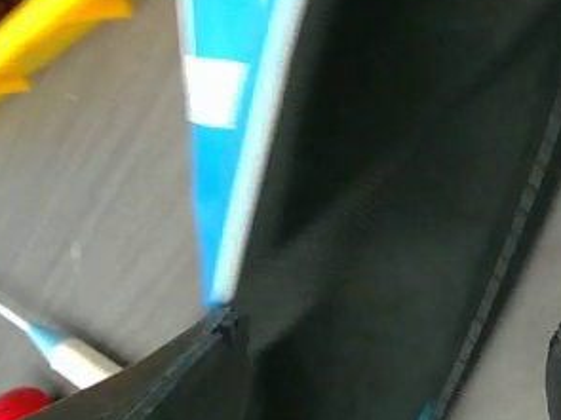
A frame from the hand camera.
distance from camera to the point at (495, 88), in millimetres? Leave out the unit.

244

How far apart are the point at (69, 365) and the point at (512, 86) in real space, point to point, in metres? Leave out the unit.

0.382

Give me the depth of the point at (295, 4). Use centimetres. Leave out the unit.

18.5

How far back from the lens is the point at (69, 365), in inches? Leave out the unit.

20.5

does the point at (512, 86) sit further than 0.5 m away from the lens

no

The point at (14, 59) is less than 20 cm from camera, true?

no

